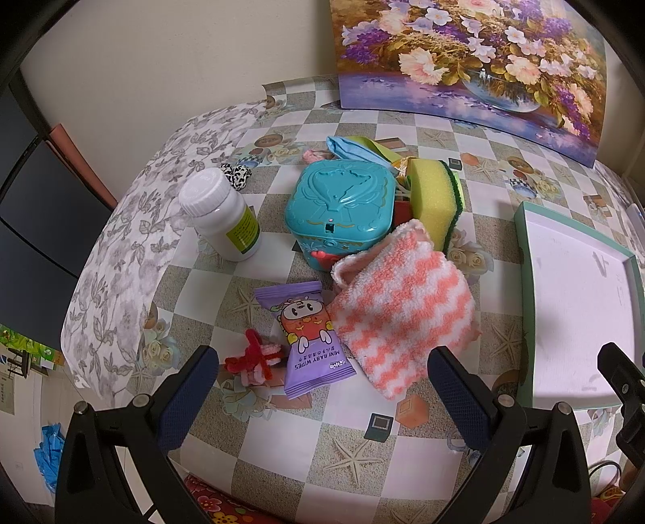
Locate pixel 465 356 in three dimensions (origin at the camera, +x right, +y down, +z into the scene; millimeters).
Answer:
(131, 72, 188)

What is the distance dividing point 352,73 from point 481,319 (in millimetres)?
437

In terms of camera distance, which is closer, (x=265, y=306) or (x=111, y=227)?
(x=265, y=306)

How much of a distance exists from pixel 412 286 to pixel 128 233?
1.558ft

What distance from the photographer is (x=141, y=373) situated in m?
0.232

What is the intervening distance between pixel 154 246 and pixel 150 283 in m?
0.069

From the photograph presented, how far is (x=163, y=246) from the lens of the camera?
1.034ft

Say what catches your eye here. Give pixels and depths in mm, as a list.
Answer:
- white bottle (222, 216): 211 mm
- purple wipes packet (308, 337): 184 mm

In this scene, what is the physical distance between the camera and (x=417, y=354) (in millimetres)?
156

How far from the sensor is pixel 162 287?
279 millimetres

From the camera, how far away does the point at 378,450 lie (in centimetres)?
16.8

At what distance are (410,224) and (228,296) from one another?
19.7 centimetres

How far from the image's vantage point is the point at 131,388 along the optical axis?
0.223 metres

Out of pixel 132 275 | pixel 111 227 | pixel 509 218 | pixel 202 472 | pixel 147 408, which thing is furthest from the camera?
pixel 111 227

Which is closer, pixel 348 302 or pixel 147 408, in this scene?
pixel 147 408

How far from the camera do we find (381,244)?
168 millimetres

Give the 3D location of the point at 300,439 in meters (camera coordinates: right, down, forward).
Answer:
(-0.019, 0.143, 0.182)

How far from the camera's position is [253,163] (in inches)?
14.04
